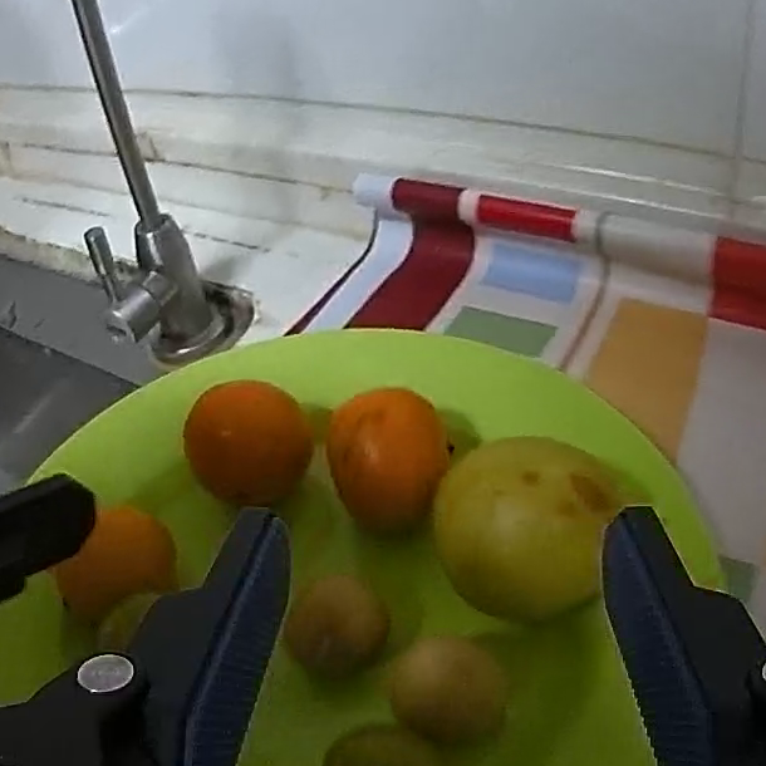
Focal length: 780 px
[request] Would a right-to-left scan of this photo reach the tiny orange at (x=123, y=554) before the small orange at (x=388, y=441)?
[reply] no
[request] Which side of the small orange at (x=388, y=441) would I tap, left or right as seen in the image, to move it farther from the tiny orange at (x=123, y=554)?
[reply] left
